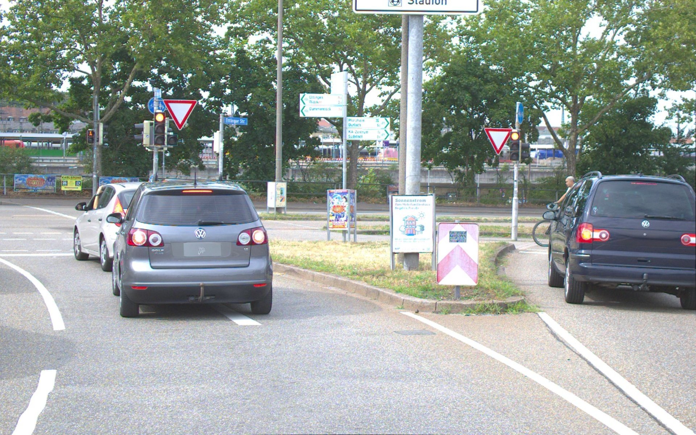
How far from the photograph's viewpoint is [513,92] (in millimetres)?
58936

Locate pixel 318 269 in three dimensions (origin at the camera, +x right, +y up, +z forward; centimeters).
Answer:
(-43, -89, 1976)

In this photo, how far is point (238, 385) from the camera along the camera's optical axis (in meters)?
9.67

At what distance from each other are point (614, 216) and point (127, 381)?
772 cm

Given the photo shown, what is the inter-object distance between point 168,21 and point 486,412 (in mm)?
42713

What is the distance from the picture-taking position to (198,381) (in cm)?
1014

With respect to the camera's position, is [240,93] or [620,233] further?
[240,93]

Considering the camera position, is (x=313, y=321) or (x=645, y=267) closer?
(x=313, y=321)

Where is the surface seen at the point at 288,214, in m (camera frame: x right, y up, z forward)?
(-2.01, -0.04, 43.72)

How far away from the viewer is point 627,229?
15483 mm

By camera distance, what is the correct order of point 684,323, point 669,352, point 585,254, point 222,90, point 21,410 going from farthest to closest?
point 222,90, point 585,254, point 684,323, point 669,352, point 21,410

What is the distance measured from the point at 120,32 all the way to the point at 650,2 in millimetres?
25661

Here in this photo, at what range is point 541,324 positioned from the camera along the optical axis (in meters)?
14.1

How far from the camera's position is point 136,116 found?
174ft

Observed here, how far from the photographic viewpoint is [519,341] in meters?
12.6

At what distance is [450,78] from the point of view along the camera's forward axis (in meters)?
61.6

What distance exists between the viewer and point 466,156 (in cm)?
6104

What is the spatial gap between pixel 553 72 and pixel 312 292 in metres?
43.8

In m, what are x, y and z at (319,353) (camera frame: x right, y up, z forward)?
(-0.25, -1.30, 11.57)

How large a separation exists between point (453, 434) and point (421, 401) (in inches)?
43.5

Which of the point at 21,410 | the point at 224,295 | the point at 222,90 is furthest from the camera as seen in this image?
the point at 222,90

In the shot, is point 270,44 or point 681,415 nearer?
point 681,415

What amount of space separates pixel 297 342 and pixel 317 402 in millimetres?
3536
